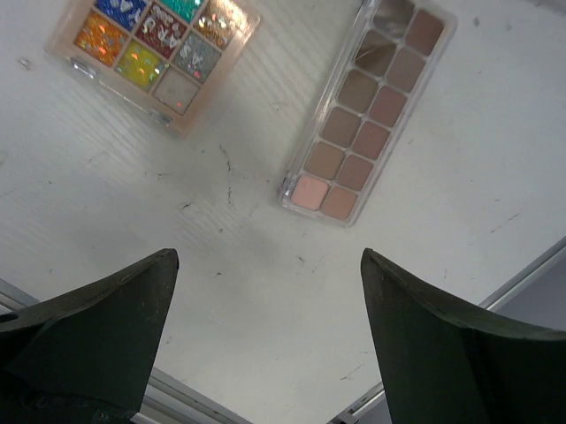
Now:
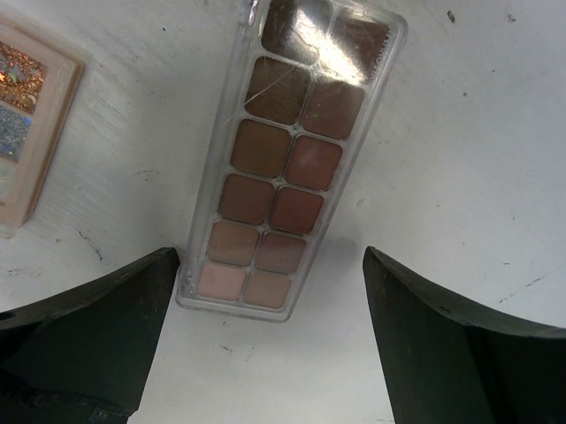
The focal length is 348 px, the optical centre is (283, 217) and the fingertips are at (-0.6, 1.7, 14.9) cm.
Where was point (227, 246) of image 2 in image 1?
[320, 162]
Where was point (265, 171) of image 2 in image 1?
[357, 108]
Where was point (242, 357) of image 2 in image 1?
[310, 267]
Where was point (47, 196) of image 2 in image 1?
[206, 115]
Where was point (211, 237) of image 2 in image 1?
[312, 154]
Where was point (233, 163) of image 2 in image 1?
[339, 99]
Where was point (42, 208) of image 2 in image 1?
[199, 124]
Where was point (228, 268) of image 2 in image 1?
[317, 181]
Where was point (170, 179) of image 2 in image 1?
[293, 109]
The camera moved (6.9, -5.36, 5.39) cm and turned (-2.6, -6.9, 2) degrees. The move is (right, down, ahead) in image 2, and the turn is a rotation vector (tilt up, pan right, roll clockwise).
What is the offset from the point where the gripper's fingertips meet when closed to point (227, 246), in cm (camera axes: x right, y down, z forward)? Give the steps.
Match in image 1: (320, 162)
Lens distortion: small
Corrected for the turn = (320, 162) rotated by (2.6, 6.9, -2) degrees = (361, 142)
Parallax in x = 361 - 227 = 134 px
Pixels from centre = 361 - 283 = 78 px
Depth = (focal length * move right - pixels from centre * move ahead) / parallax = (348 * 6.9 - 78 * 5.39) / 134 = (2401.2 - 420.42) / 134 = 1980.78 / 134 = 14.8 cm
Right of the camera = (x - centre x) * depth / focal length = (227 - 283) * 14.8 / 348 = -2.4 cm
Down from the camera = (y - centre y) * depth / focal length = (246 - 217) * 14.8 / 348 = 1.2 cm
From the fingertips = (right, down, depth) - fingertips = (-2.4, 1.2, 14.8) - (-0.6, 1.7, 14.9) = (-1.8, -0.5, -0.1) cm
Between the fingers? yes
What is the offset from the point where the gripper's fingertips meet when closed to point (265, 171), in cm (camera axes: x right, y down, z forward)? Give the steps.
Match in image 1: (357, 108)
Lens distortion: small
Corrected for the turn = (357, 108) rotated by (2.6, 6.9, -2) degrees = (399, 83)
Parallax in x = 399 - 265 = 134 px
Pixels from centre = 399 - 283 = 116 px
Depth = (focal length * move right - pixels from centre * move ahead) / parallax = (348 * 6.9 - 116 * 5.39) / 134 = (2401.2 - 625.24) / 134 = 1775.96 / 134 = 13.3 cm
Right of the camera = (x - centre x) * depth / focal length = (265 - 283) * 13.3 / 348 = -0.7 cm
Down from the camera = (y - centre y) * depth / focal length = (171 - 217) * 13.3 / 348 = -1.8 cm
From the fingertips = (right, down, depth) - fingertips = (-0.7, -1.8, 13.3) - (-0.6, 1.7, 14.9) = (-0.1, -3.5, -1.6) cm
Between the fingers? no
